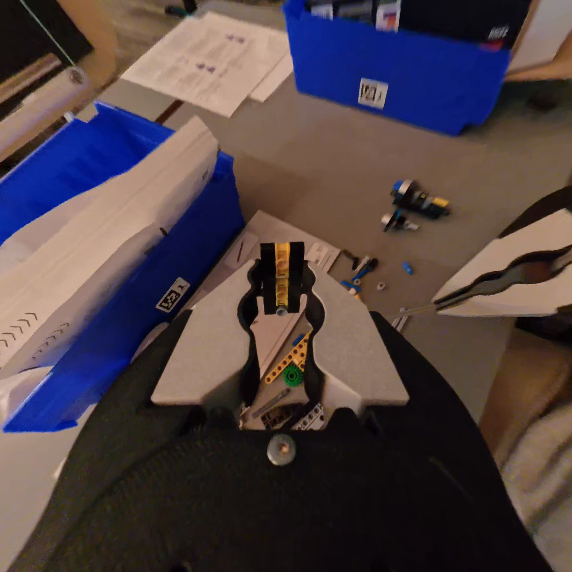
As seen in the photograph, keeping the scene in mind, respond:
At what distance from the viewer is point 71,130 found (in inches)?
11.00

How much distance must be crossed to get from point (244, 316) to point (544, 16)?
436mm

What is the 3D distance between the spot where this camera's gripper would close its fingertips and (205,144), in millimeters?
132

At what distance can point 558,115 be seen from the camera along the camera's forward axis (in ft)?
1.11

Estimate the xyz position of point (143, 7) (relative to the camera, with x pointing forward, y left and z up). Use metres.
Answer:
(2.053, 1.222, 2.387)

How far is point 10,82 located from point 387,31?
388 millimetres

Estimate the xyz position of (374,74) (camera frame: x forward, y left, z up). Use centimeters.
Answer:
(32.3, -12.0, 28.5)

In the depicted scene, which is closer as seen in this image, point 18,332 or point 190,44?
point 18,332

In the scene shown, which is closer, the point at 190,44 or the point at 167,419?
the point at 167,419

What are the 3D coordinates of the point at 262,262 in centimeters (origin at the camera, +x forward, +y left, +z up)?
(13.3, 1.3, 1.3)

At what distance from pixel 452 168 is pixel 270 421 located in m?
0.39

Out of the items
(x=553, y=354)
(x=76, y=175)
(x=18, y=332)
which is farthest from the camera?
(x=76, y=175)

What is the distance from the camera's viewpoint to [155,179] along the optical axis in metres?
0.19

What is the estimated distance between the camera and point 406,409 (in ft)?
0.20

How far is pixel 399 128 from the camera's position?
36.0 centimetres

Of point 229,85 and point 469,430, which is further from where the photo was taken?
point 229,85

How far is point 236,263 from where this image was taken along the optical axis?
1.004 ft

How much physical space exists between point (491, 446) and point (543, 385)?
0.08m

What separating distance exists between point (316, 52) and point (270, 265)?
380mm

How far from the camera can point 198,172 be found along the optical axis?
0.21 m

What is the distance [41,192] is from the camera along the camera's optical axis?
28.2 cm

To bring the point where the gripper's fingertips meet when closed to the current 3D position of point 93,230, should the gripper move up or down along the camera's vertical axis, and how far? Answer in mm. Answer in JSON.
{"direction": "up", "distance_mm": 25}

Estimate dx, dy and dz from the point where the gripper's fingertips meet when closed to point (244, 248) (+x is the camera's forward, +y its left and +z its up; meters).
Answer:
(0.159, 0.054, 0.035)

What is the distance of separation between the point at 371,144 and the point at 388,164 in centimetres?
4.5

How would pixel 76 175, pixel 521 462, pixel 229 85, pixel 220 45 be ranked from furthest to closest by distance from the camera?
1. pixel 220 45
2. pixel 229 85
3. pixel 76 175
4. pixel 521 462

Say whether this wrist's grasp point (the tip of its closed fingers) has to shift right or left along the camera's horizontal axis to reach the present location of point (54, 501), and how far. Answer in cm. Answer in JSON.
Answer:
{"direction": "left", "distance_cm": 4.4}

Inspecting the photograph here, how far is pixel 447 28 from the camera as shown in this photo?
0.29 m
